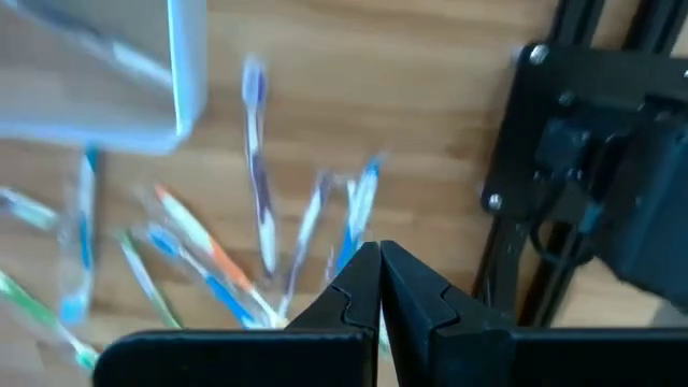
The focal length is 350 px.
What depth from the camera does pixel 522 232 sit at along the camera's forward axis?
286mm

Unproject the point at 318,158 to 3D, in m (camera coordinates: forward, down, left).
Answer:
(0.281, -0.028, 0.026)

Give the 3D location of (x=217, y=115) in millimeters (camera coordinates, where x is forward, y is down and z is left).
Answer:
(267, -60, 102)

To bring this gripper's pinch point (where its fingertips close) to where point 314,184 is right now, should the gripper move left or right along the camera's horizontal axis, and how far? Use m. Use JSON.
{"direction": "left", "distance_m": 0.041}

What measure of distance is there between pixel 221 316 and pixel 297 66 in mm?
248

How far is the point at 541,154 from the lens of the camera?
0.767ft

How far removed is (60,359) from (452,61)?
47.7 cm

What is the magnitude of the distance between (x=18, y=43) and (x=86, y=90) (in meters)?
0.049

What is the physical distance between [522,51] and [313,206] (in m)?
0.192

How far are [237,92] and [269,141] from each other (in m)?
0.043

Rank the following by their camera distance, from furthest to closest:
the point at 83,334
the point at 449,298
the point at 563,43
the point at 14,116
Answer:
the point at 83,334, the point at 14,116, the point at 563,43, the point at 449,298

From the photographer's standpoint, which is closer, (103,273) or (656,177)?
(656,177)

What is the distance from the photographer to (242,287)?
0.319m

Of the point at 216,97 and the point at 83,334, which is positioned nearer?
the point at 216,97

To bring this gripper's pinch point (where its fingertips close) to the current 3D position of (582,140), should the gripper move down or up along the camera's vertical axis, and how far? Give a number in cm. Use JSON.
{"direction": "up", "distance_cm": 4.9}

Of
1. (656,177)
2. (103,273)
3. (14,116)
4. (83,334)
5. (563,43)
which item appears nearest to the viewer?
(656,177)

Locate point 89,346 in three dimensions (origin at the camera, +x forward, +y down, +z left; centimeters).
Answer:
(35.5, 15.7, 26.9)

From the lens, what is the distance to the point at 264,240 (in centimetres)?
30.3

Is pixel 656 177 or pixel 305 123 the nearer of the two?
pixel 656 177

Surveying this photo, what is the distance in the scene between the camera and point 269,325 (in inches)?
13.14

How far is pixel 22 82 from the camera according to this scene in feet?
0.836

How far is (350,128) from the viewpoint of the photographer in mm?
272

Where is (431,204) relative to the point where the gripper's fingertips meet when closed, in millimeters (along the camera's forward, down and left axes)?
(189, -9, -58)

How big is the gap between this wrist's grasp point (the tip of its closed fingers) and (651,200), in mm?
113

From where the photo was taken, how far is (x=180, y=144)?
27.5cm

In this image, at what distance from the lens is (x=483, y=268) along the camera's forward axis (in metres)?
0.318

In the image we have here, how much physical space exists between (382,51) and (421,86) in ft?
0.129
